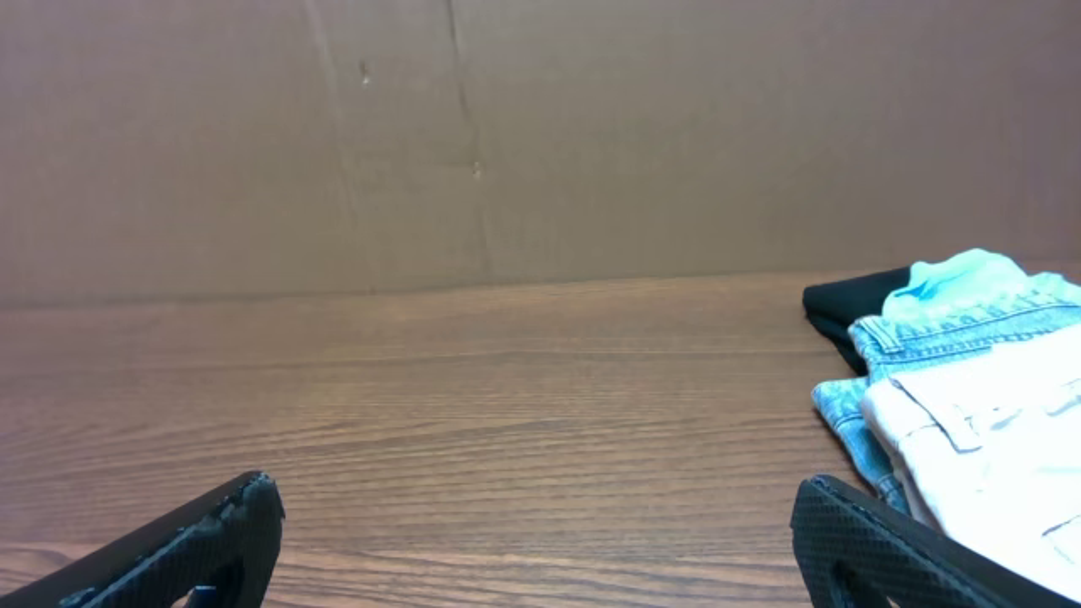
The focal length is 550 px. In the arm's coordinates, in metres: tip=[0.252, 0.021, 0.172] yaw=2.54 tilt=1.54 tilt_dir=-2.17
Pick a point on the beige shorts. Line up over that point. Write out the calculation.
Beige shorts: pixel (997, 421)
Where the gripper would land: below the image
Error right in the image ~ 0.241 m
Error up in the image ~ 0.172 m
Image right, in the arm's axes = (cos(yaw), sin(yaw)) = (cos(2.54), sin(2.54)) = (-0.824, 0.566)
Image up, in the arm's axes = (-sin(yaw), cos(yaw)) = (-0.566, -0.824)
Move = error right * image right + error up * image up = 0.241 * (-0.824, 0.566) + 0.172 * (-0.566, -0.824) = (-0.296, -0.005) m
Goal = tip + move = (0.252, 0.021) + (-0.296, -0.005) = (-0.044, 0.016) m
Length of the move = sqrt((-0.296)**2 + (-0.005)**2) = 0.296 m
Lined up before the move (within 0.02 m)? 0.296 >= 0.02, so no
